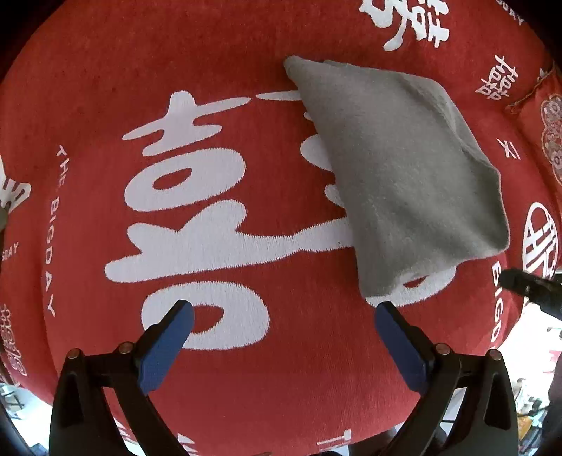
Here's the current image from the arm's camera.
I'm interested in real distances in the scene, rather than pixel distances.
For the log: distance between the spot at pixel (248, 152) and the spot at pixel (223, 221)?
Straight line: 78 mm.

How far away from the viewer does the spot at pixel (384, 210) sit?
It's 148 mm away.

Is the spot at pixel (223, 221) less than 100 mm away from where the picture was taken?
no

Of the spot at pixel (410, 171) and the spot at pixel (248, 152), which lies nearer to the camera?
That's the spot at pixel (410, 171).

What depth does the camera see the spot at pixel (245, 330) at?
It's roughly 158 mm from the lens.

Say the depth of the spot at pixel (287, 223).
About 184 mm.

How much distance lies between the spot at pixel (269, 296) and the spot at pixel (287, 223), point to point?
Somewhere around 63 mm.

